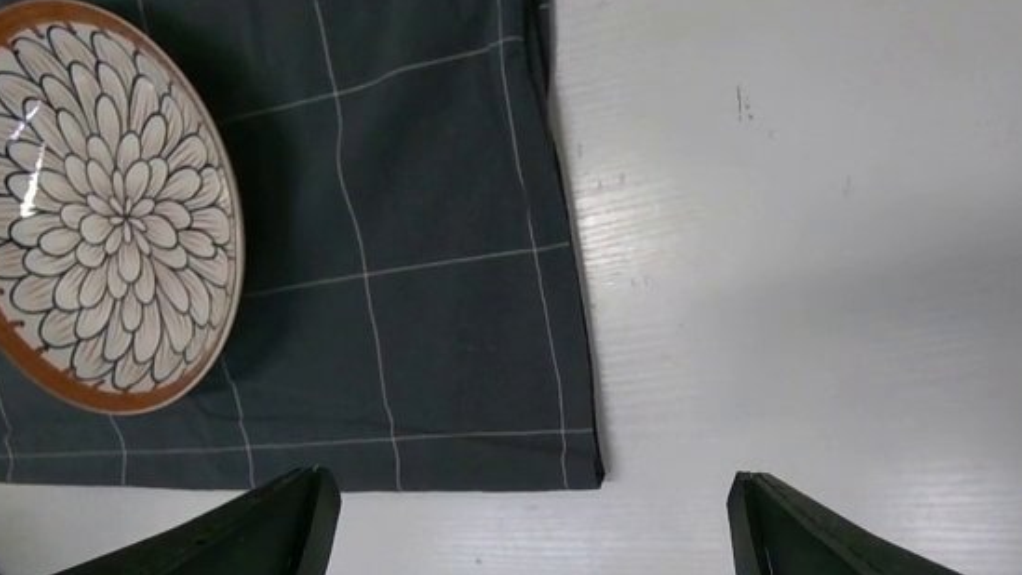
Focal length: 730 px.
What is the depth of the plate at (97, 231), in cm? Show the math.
Actual span: about 20.4 cm
Opposite edges: (94, 8), (94, 410)
Span in pixels = 410 - 8 = 402 px
Distance = focal length * actual span / span in pixels = 730 * 20.4 / 402 = 37.0 cm
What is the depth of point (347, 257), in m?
0.37
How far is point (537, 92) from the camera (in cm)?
31.5
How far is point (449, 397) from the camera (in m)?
0.37
